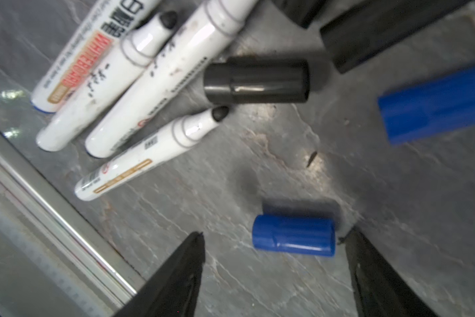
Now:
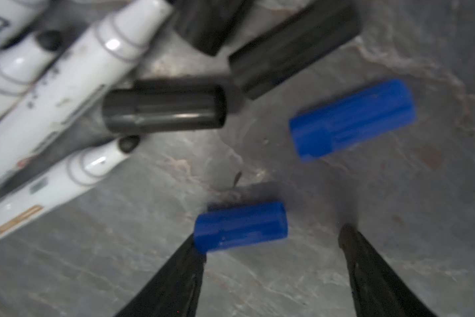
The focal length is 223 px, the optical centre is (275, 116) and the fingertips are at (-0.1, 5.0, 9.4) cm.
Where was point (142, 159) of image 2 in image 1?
[228, 131]
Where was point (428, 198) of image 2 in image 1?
out of view
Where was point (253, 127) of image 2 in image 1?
[335, 105]
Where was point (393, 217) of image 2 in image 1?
out of view
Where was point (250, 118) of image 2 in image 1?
[332, 96]
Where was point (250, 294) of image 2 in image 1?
[313, 279]
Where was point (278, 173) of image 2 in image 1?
[356, 157]
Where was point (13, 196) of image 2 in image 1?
[133, 149]
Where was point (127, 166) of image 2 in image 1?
[214, 135]
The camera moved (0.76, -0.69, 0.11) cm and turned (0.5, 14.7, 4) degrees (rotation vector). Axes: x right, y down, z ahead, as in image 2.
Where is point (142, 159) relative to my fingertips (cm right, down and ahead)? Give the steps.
Same point in image 1: (228, 131)
Lens distortion: small
Corrected for the turn = (228, 131) rotated by (-0.5, -14.7, -4) degrees = (165, 140)
Disparity in x = 165 − 142 = 23 px
Pixels from centre = 165 − 275 = -110 px
Depth = (focal length × move right − pixels from centre × move ahead) ÷ disparity = (223 × 0.76 − (-110) × 0.11) ÷ 23 = (169.48 − (-12.1)) ÷ 23 = 181.58 ÷ 23 = 7.9 cm
Right of the camera = (x − centre x) × depth ÷ focal length = (142 − 275) × 7.9 ÷ 223 = -4.7 cm
Down from the camera = (y − centre y) × depth ÷ focal length = (159 − 116) × 7.9 ÷ 223 = 1.5 cm
From the fingertips = (right, down, depth) − fingertips = (-4.7, 1.5, 7.9) − (-0.1, 5.0, 9.4) = (-4.6, -3.5, -1.5) cm
Between the fingers? no
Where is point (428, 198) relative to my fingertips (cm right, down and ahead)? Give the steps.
Same point in image 1: out of view, so can't triangulate
Depth by eye ≈ 8.5 cm
Right of the camera ≈ 5.9 cm
Down from the camera ≈ 2.9 cm
From the fingertips = (right, down, depth) − fingertips = (5.9, 2.9, 8.5) − (-0.1, 5.0, 9.4) = (6.0, -2.1, -0.9) cm
Between the fingers? no
